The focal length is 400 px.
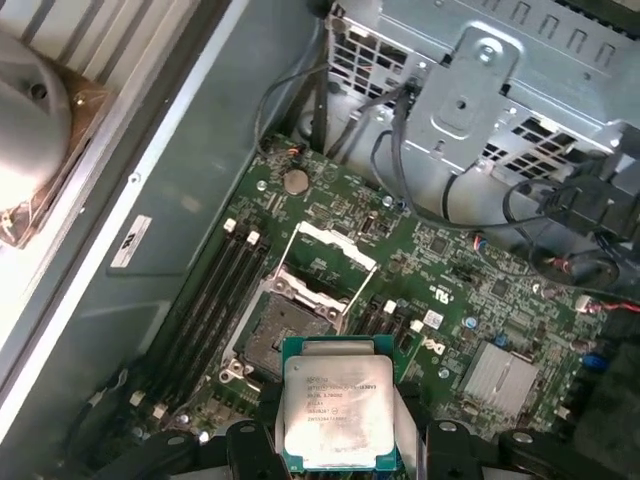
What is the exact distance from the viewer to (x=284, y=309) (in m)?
0.31

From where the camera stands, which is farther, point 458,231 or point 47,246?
point 47,246

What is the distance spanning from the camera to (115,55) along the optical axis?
353 millimetres

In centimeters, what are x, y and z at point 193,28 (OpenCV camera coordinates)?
(-5.4, -9.4, 17.2)

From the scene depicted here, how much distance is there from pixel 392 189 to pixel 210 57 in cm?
19.2

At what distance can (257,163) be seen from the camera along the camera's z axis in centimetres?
32.0

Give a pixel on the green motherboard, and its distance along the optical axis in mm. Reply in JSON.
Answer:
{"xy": [450, 299], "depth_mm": 310}

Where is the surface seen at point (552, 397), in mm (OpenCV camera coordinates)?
(181, 118, 303)

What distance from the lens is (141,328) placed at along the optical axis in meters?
0.29

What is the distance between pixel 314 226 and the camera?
31.5 cm

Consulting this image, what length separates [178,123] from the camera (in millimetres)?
171

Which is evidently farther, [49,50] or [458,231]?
[49,50]

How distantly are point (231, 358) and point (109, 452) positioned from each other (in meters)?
0.12

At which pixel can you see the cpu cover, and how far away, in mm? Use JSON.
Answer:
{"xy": [317, 233], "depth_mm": 313}

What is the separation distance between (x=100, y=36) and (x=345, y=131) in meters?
0.24

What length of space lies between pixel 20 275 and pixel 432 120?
0.36 meters

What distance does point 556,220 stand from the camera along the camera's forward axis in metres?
0.26

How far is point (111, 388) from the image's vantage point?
283mm

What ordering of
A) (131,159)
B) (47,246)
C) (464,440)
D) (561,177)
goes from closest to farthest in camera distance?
(464,440) → (131,159) → (561,177) → (47,246)

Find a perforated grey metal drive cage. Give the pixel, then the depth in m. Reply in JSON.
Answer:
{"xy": [480, 80], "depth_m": 0.237}
